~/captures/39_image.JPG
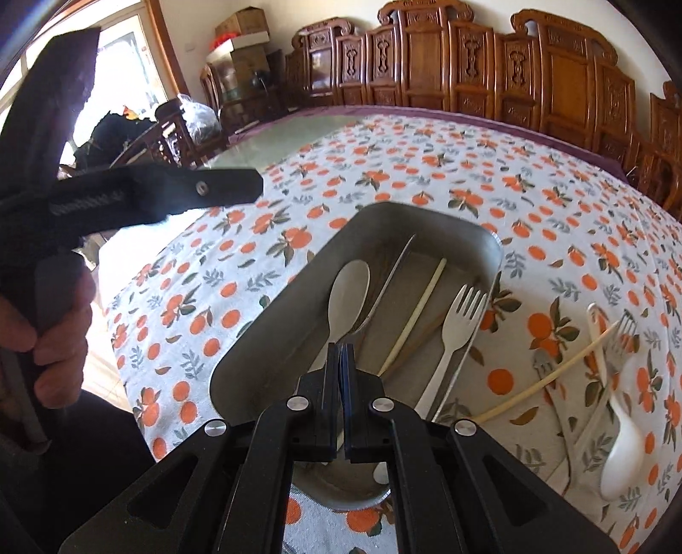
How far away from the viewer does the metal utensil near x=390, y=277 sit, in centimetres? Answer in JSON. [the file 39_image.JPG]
{"value_cm": 23.1}
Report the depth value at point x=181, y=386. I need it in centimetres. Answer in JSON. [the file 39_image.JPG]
{"value_cm": 19.9}
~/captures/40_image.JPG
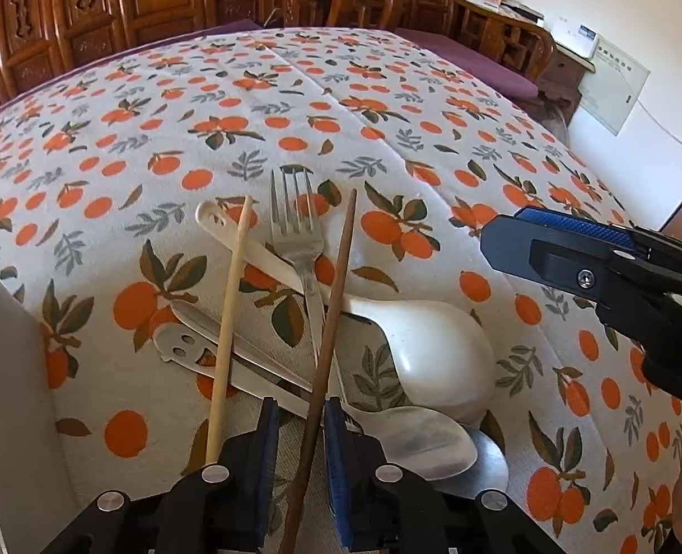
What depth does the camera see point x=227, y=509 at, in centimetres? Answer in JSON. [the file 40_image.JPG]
{"value_cm": 6.1}
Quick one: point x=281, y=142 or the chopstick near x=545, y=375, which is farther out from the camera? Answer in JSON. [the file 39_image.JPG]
{"value": "point x=281, y=142"}
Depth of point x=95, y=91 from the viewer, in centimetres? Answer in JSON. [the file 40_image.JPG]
{"value_cm": 30.8}
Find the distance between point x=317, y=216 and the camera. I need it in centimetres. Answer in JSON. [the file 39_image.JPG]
{"value_cm": 32.2}
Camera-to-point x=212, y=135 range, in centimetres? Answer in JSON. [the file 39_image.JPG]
{"value_cm": 139.7}
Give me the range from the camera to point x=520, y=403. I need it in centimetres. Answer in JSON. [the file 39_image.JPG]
{"value_cm": 13.8}
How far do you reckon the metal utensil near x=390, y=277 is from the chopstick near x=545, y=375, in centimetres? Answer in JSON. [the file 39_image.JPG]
{"value_cm": 15.8}
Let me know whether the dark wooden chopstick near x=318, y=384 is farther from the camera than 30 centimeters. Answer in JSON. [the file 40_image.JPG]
{"value": false}
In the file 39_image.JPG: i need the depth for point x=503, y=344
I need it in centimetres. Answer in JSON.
{"value_cm": 17.1}
